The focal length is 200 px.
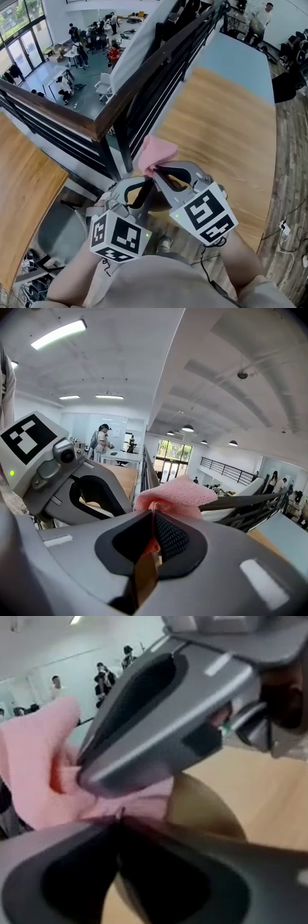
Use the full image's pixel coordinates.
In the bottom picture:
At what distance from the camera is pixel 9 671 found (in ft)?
13.914

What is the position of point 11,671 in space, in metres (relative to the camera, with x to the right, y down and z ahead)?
(-3.985, -2.627, 4.264)

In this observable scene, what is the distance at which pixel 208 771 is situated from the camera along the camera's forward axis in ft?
2.813

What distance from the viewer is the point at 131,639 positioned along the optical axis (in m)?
5.070

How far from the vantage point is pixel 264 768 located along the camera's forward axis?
0.736 m

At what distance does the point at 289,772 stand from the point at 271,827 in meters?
0.241

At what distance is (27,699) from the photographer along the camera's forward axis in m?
5.397

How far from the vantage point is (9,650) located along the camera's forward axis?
3.989m

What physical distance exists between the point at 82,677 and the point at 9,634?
257.1cm

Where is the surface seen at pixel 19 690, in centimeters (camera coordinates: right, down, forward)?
(-427.4, -240.1, 513.0)

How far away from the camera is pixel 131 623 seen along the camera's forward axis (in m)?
4.716

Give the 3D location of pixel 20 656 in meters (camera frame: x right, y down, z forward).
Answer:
(-3.738, -3.080, 4.249)

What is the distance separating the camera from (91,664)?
5487mm

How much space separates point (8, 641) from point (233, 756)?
624.6 cm

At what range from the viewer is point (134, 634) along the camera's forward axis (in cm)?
490.1
